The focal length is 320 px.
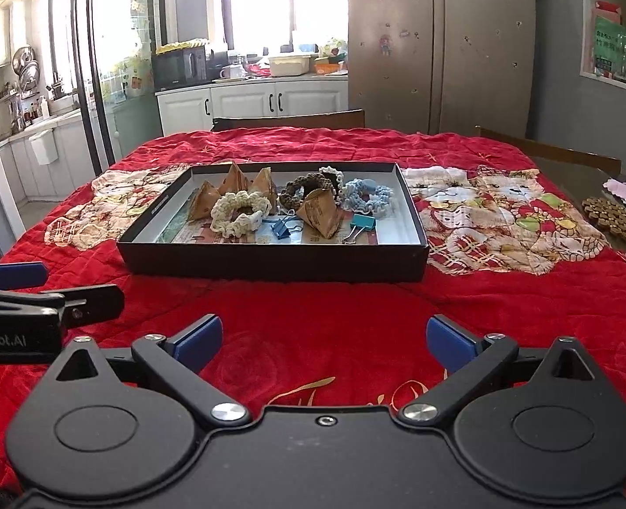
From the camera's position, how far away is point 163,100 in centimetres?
193.9

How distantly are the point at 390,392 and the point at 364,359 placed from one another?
3.5 centimetres

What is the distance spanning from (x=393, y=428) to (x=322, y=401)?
0.17 m

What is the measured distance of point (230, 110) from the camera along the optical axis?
1.90 meters

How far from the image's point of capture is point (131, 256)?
316 mm

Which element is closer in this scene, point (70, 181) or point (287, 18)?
point (287, 18)

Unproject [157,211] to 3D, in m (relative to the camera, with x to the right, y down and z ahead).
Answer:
(-0.204, -0.054, 0.394)

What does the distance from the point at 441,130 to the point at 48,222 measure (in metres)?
1.53

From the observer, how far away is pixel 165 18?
1.84 m

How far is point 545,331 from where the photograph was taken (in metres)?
0.23

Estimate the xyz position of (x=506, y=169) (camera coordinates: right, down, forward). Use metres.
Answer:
(0.361, -0.156, 0.520)

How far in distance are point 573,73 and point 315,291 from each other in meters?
1.43

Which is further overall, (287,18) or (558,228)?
(287,18)

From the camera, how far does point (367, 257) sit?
0.945 ft

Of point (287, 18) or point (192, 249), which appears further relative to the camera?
point (287, 18)

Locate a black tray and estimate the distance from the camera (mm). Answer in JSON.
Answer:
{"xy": [275, 264], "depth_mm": 301}

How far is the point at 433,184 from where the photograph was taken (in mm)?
471

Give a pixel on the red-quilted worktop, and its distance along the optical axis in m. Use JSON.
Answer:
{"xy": [328, 312], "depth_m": 0.276}

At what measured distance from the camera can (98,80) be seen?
1.46 m

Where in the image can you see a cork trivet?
[611, 218]
